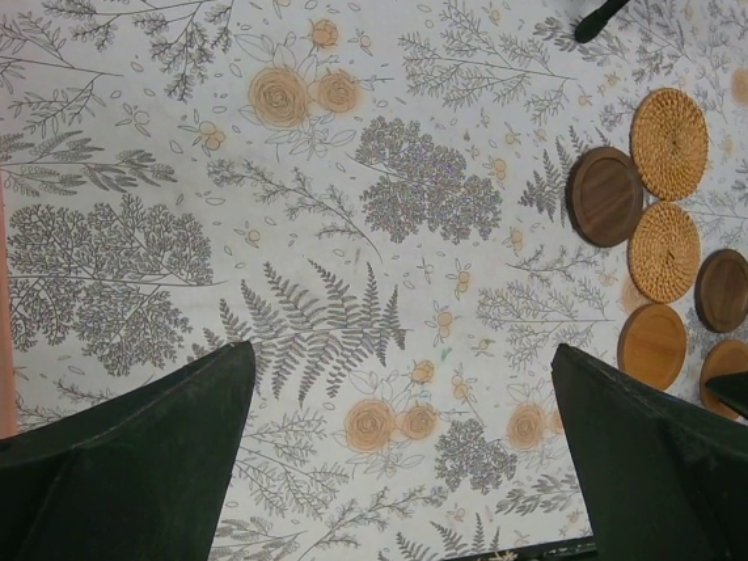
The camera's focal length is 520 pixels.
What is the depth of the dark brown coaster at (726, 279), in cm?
55.1
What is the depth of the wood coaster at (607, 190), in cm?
46.3
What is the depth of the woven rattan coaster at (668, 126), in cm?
49.6
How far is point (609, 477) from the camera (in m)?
0.11
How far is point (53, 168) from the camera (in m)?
0.29
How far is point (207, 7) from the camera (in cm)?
31.6
